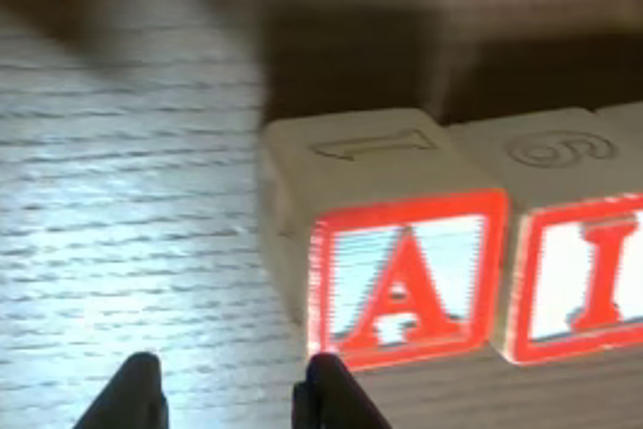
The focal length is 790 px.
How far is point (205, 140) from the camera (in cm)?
13.2
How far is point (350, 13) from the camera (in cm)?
12.8
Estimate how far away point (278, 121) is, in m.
0.132
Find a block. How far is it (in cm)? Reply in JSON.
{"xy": [381, 218], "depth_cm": 10.9}
